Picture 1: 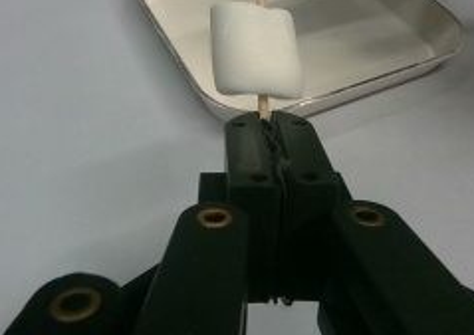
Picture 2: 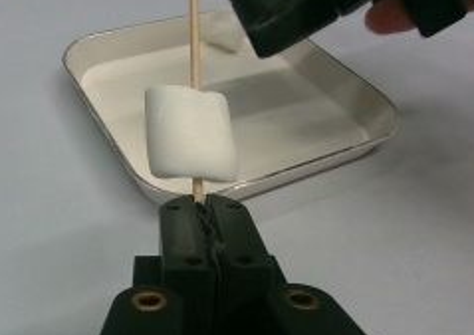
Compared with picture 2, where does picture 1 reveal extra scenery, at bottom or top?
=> bottom
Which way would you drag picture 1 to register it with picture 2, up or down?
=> down
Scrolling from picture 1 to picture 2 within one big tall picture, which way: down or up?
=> up
